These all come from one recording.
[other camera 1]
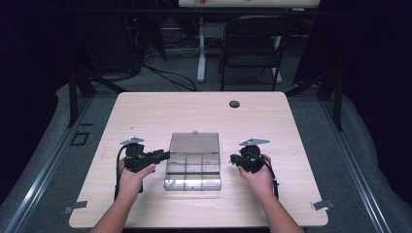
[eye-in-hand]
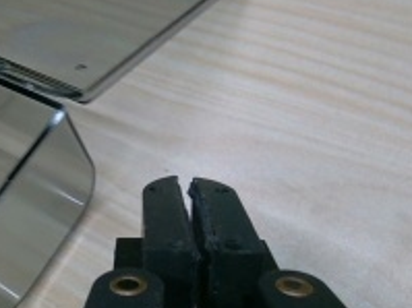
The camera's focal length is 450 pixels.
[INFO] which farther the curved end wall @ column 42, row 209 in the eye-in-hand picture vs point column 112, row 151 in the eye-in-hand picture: point column 112, row 151 in the eye-in-hand picture
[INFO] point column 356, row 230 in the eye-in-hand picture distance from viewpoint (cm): 14
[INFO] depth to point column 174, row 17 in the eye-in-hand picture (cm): 20
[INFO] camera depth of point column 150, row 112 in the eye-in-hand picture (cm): 17
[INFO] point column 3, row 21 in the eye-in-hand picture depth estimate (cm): 21
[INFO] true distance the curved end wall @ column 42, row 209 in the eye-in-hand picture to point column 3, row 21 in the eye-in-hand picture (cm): 13
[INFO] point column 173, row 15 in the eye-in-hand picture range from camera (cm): 20
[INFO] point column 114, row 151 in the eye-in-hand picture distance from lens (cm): 17
